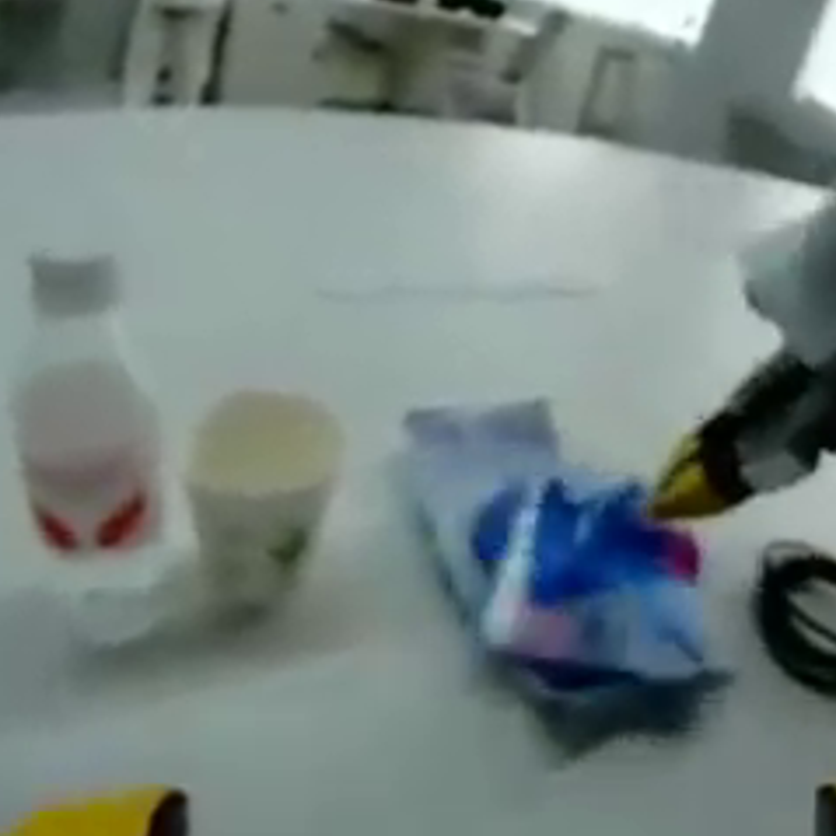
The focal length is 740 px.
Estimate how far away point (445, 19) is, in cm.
307.2
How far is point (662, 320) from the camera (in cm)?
70.7
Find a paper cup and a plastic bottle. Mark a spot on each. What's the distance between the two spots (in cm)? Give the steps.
Paper cup: pixel (264, 449), depth ≈ 30.6 cm
Plastic bottle: pixel (85, 424), depth ≈ 21.8 cm
Offset in the image plane ≈ 3.6 cm
Depth offset = 30.6 - 21.8 = 8.8 cm
Total distance = √(offset in the image plane² + depth offset²) = √(3.6² + 8.8²) = 9.5 cm
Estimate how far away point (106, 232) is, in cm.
57.3
